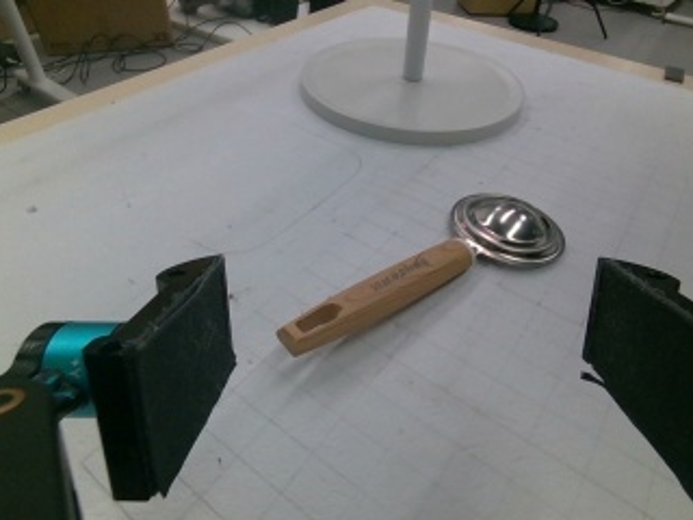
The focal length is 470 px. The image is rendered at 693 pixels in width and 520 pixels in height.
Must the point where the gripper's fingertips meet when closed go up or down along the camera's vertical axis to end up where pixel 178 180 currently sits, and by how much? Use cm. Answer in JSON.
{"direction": "up", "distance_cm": 6.2}

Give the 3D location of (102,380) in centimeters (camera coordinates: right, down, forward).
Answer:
(-3.3, 1.6, 6.5)

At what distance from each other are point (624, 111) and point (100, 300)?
46.4 cm

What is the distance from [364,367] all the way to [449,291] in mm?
70

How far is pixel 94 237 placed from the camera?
0.287m

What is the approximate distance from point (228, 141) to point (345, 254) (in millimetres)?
154

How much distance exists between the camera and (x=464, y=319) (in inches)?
9.75

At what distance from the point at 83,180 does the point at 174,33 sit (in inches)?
86.38

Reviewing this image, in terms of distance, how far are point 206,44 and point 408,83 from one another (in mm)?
1950

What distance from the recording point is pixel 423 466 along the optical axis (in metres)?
0.191

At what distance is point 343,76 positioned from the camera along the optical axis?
1.433ft

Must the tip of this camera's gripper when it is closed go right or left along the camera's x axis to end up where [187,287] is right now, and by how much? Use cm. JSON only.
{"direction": "left", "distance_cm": 4.1}

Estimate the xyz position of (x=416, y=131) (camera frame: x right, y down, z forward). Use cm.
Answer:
(5.6, -10.2, 37.0)

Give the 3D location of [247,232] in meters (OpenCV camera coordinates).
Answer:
(-0.061, -0.017, 0.293)

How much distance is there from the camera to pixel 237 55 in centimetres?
49.3

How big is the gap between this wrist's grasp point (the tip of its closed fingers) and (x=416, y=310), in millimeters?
142

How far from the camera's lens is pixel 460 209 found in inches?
12.10

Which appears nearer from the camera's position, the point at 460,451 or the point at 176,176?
the point at 460,451

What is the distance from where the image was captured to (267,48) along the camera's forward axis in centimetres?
50.9

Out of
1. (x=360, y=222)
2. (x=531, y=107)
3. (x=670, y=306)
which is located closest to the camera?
(x=670, y=306)

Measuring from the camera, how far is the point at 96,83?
181.5 centimetres

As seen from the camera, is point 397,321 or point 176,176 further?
point 176,176

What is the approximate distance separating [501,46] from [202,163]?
0.390 metres

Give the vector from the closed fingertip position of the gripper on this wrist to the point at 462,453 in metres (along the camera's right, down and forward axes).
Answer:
(0.035, 0.074, 0.082)

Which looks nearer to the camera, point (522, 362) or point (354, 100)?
point (522, 362)

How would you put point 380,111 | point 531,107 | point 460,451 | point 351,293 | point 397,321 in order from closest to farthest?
point 460,451 → point 351,293 → point 397,321 → point 380,111 → point 531,107

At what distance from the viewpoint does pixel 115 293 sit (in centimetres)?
25.5
